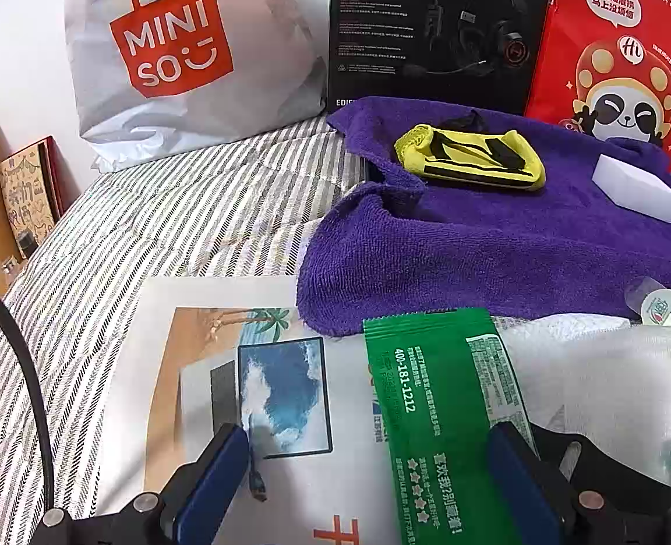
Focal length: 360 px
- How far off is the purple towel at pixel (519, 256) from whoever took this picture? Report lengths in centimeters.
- 13.6 cm
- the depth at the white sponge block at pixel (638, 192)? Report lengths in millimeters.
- 220 mm
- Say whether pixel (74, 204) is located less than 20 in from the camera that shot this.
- yes
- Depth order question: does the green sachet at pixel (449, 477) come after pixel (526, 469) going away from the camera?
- yes
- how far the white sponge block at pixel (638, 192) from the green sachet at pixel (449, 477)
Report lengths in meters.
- 0.291 m
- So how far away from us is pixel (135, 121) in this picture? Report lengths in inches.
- 10.8 in
